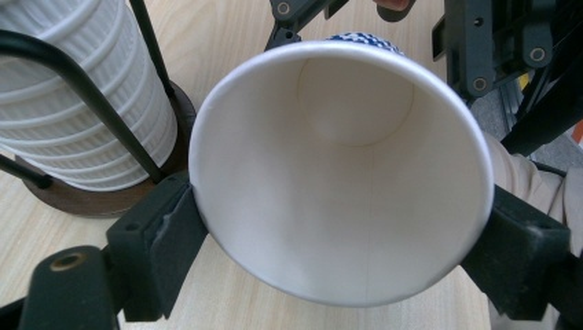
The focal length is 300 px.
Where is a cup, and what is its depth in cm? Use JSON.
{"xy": [338, 167], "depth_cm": 12.7}
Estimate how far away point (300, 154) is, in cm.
12.2
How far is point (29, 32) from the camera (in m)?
0.084
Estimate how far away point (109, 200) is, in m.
0.176
